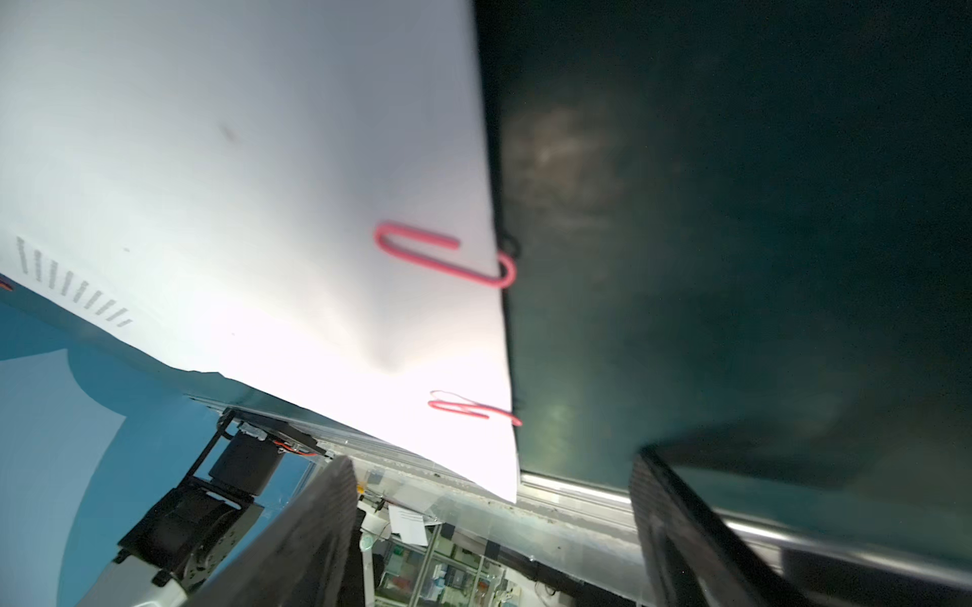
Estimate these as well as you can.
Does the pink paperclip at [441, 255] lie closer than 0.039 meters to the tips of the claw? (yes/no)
No
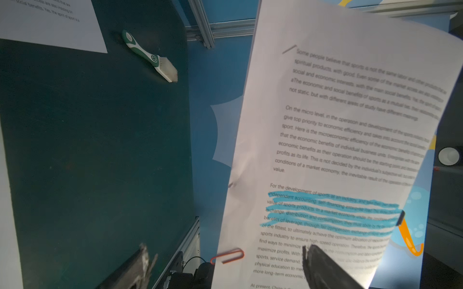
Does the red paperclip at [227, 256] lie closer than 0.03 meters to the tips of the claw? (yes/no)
No
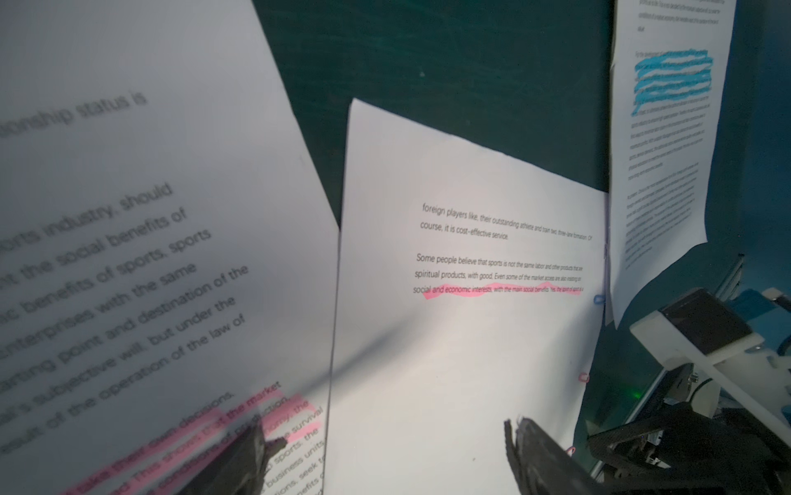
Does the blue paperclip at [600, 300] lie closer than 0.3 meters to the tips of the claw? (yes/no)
Yes
